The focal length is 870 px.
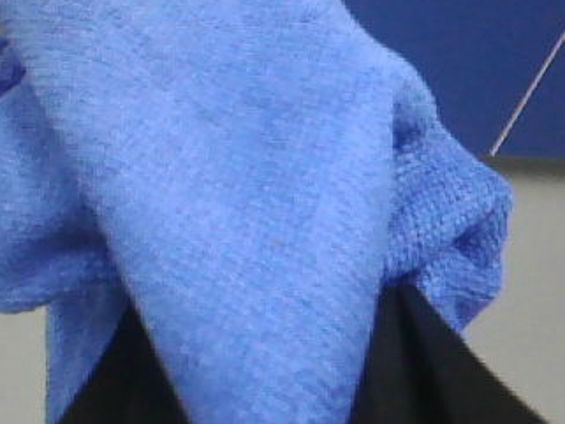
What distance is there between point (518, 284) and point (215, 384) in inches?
49.30

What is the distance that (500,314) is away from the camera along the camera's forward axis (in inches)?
49.76

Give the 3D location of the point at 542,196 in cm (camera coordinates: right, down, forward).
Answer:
(40.0, -2.5, 136.5)

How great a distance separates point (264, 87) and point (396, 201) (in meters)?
0.023

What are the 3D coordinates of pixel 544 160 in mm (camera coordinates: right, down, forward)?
(415, -82, 1399)

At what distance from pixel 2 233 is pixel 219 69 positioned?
0.036m

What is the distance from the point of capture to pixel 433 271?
0.384ft

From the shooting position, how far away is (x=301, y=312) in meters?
0.092

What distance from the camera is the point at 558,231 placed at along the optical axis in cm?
133.8

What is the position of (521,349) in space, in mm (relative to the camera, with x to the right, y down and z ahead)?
(326, 185, 1236)

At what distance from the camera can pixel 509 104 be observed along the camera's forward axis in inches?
45.43

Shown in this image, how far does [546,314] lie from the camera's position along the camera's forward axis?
1267mm

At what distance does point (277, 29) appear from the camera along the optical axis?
0.115 m

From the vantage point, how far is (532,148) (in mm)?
1258

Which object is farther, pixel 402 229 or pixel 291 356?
pixel 402 229

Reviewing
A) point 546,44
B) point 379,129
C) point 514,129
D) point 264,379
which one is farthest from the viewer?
point 514,129

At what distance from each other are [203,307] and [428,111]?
1.81 inches

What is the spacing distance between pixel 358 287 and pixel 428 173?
28 mm

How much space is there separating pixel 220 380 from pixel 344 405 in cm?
1.3

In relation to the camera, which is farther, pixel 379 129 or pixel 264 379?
pixel 379 129

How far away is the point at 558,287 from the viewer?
1.290 metres

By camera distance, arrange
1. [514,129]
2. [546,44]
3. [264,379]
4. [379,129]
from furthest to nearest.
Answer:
[514,129], [546,44], [379,129], [264,379]

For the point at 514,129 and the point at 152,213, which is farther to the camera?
the point at 514,129
